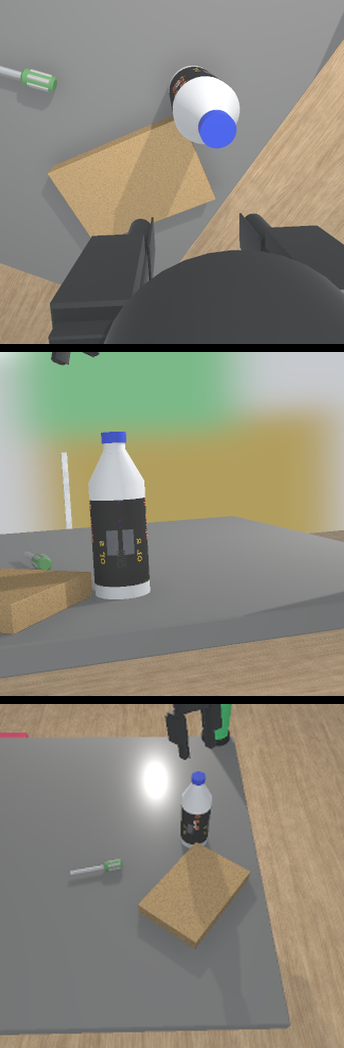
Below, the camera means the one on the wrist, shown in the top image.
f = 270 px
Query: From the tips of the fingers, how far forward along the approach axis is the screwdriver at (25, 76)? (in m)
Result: 0.23 m in the pointing direction.
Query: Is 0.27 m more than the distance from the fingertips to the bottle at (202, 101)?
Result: yes
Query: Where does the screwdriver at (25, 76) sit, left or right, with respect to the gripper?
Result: My answer: left.
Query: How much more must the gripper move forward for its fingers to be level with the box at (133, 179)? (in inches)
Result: Something like 11 in.
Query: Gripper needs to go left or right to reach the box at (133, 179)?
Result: Left!
